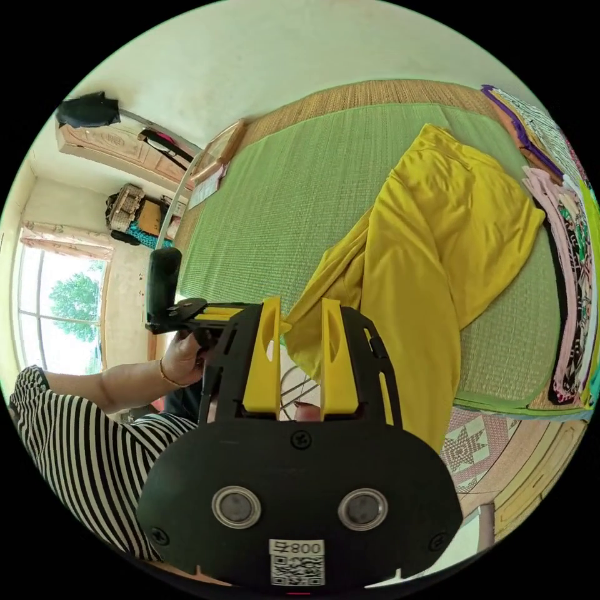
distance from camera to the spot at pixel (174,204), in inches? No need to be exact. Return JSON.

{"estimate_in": 34}

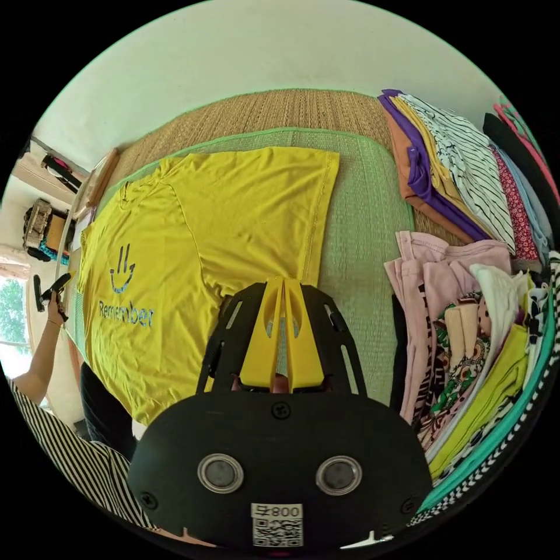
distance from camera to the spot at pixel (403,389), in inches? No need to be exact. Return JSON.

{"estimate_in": 7}

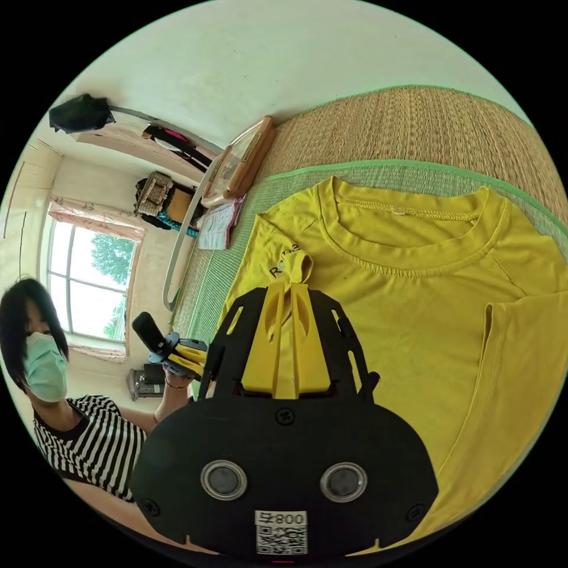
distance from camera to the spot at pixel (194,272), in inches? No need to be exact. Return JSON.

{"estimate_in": 30}

